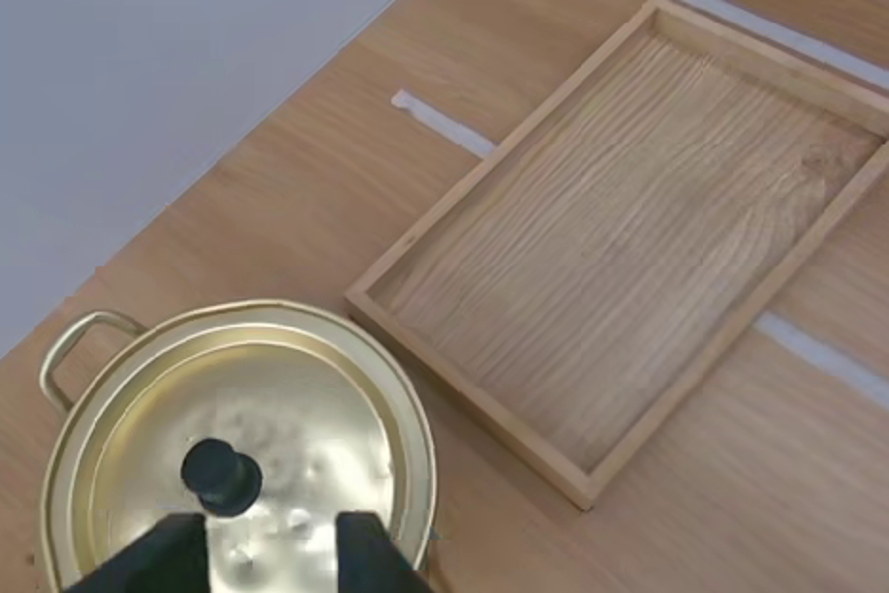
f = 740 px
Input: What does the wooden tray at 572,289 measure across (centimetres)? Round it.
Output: 16
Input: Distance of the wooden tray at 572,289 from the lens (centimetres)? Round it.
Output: 38
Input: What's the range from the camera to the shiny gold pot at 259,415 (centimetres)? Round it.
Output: 31
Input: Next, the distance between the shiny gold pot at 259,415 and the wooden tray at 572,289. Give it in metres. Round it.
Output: 0.18
